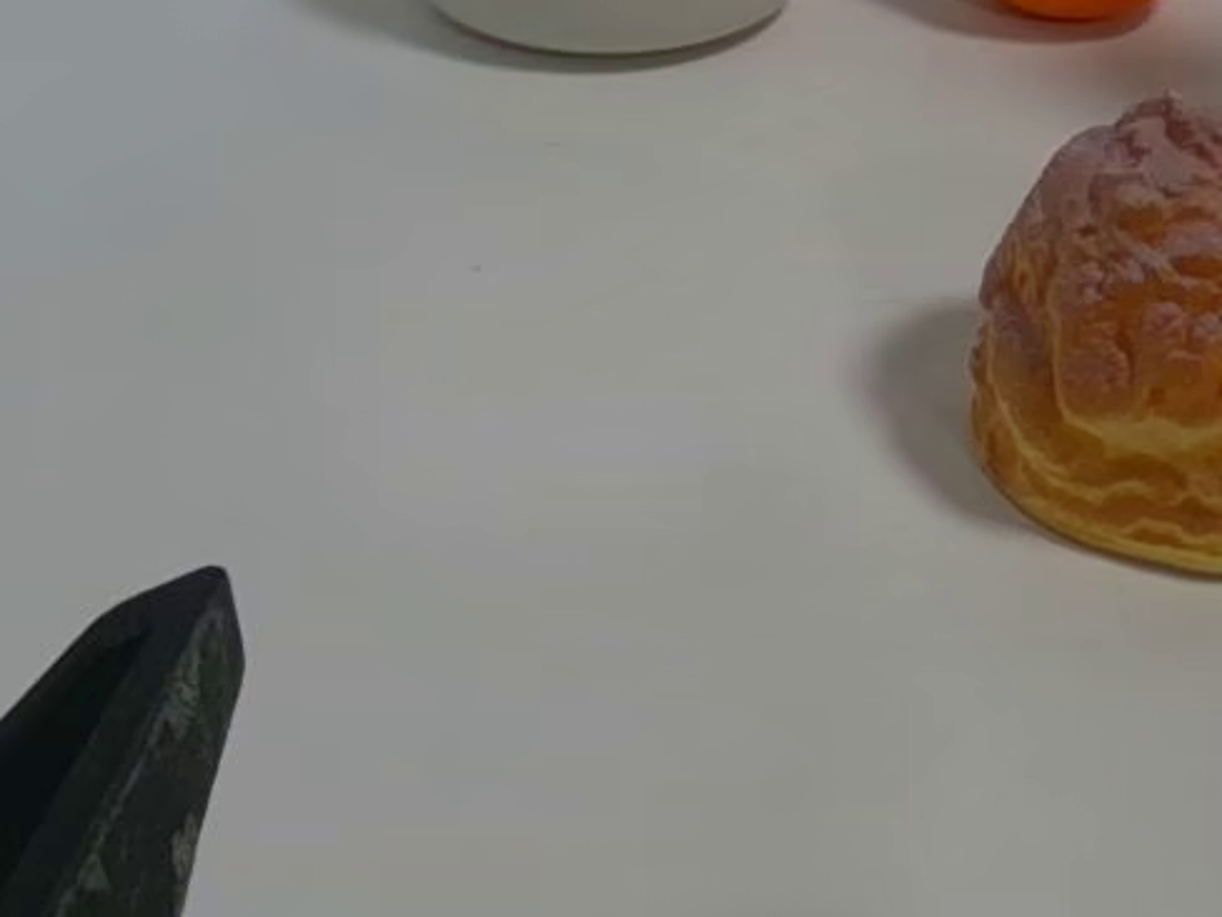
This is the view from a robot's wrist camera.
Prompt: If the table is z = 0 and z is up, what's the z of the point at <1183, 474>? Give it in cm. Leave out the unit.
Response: 2.2

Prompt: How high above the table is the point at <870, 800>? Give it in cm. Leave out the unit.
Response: 0.0

